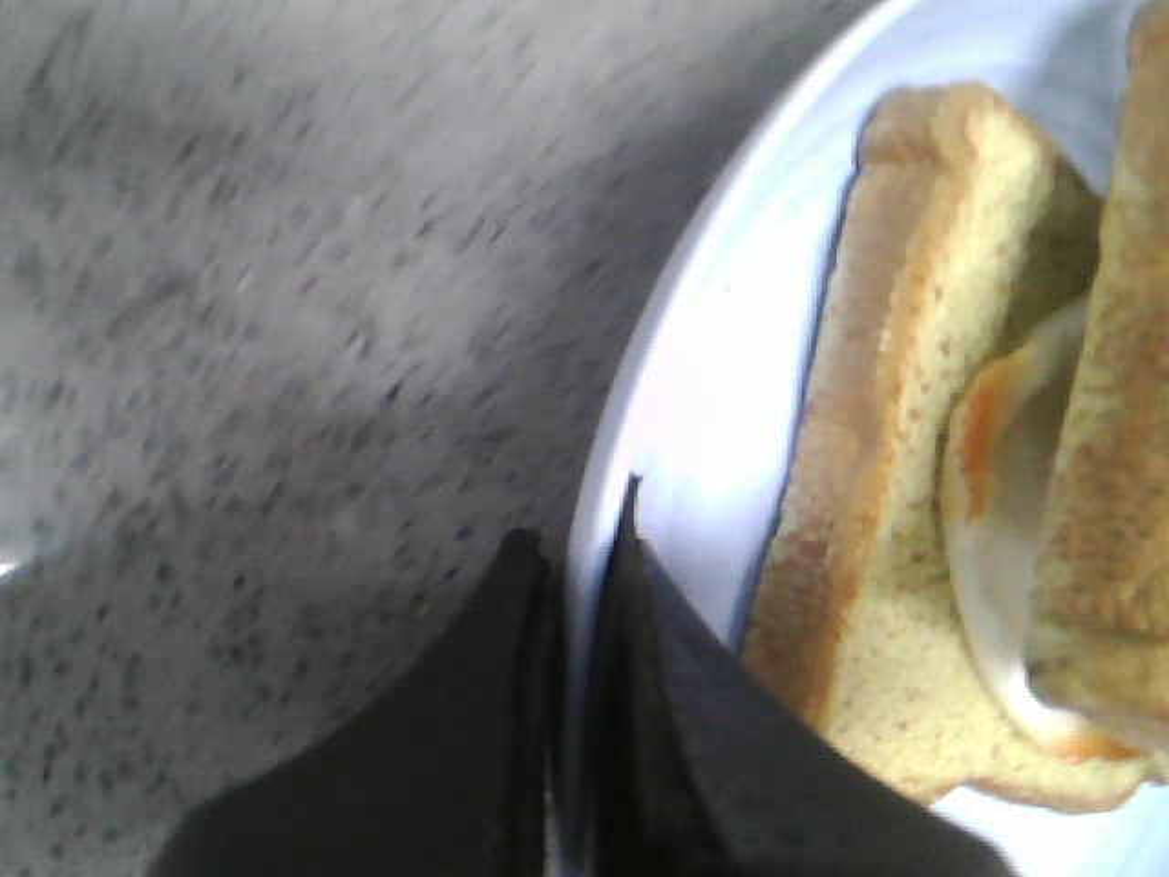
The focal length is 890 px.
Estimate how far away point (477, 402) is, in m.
0.159
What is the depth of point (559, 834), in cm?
11.0
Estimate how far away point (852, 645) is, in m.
0.144
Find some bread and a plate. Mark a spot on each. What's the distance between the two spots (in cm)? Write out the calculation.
Bread: pixel (968, 236), depth ≈ 14.9 cm
Plate: pixel (704, 401), depth ≈ 15.0 cm
Offset in the image plane ≈ 5.1 cm
Depth offset = 15.0 - 14.9 = 0.1 cm
Distance = √(offset in the image plane² + depth offset²) = √(5.1² + 0.1²) = 5.1 cm
